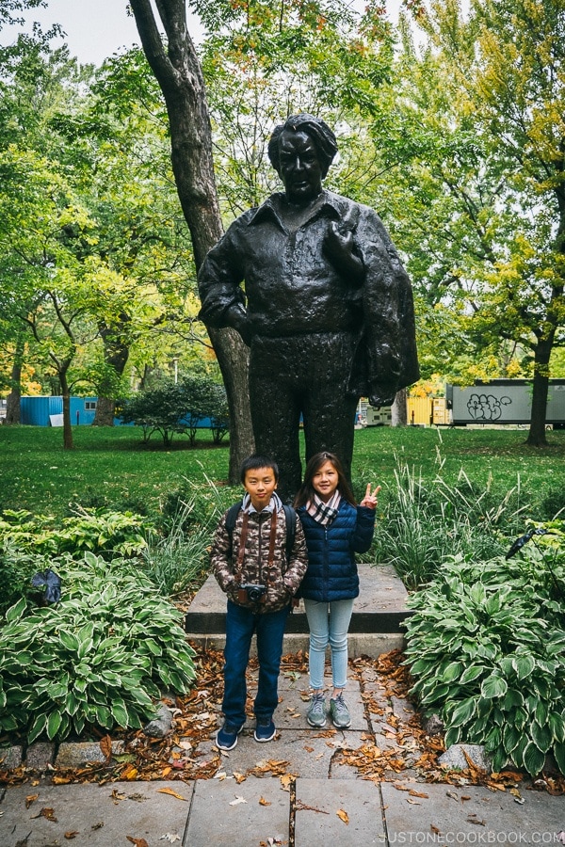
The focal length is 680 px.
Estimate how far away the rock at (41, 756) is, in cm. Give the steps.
Edge pixels: (25, 756), (54, 756)
Real size ≈ 13.2 cm
Size in the image = 54 − 25 = 29 px
Depth = focal length × real size / size in the image = 680 × 13.2 / 29 = 309.5 cm
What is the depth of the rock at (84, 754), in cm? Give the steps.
Edge pixels: (56, 755), (122, 753)
Real size ≈ 30.7 cm
Size in the image = √((122 − 56)² + (755 − 753)²) = 66 px
Depth = focal length × real size / size in the image = 680 × 30.7 / 66 = 316.3 cm
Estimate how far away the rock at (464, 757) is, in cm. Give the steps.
Edge pixels: (438, 760), (491, 761)
Real size ≈ 23.6 cm
Size in the image = √((491 − 438)² + (761 − 760)²) = 53 px
Depth = focal length × real size / size in the image = 680 × 23.6 / 53 = 302.8 cm
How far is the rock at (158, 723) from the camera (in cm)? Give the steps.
Edge pixels: (168, 707), (146, 736)
Real size ≈ 17.8 cm
Size in the image = √((168 − 146)² + (736 − 707)²) = 36 px
Depth = focal length × real size / size in the image = 680 × 17.8 / 36 = 336.2 cm
